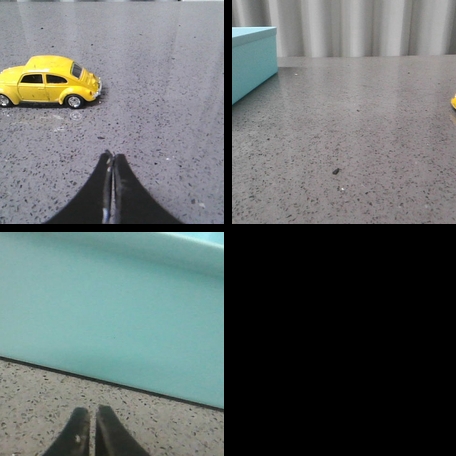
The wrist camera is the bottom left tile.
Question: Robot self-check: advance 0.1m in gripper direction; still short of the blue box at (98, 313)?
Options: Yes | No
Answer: No

